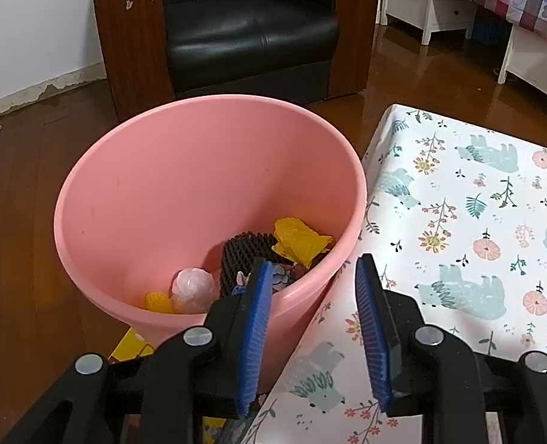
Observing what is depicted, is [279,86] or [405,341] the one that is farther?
[279,86]

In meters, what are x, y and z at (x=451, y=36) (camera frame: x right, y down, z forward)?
(1.087, -1.127, 1.851)

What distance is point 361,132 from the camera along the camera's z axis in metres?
1.175

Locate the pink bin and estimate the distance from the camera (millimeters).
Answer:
[145, 198], 338 millimeters

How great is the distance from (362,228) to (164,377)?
0.206 m

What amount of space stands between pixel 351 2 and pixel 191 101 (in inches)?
37.60

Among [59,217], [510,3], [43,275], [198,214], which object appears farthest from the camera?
[510,3]

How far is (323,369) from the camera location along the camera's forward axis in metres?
0.188

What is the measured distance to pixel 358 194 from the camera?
0.229m

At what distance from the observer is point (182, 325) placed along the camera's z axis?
174mm

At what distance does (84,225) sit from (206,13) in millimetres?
1041

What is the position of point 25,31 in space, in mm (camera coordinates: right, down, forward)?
(-1120, -767, 1176)

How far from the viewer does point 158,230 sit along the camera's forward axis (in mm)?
366

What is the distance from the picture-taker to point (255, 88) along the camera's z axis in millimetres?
1092

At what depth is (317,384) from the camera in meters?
0.183

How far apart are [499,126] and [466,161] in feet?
3.844

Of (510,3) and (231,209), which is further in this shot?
(510,3)

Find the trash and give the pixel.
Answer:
(300, 242)

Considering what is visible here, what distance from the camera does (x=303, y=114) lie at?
293 millimetres
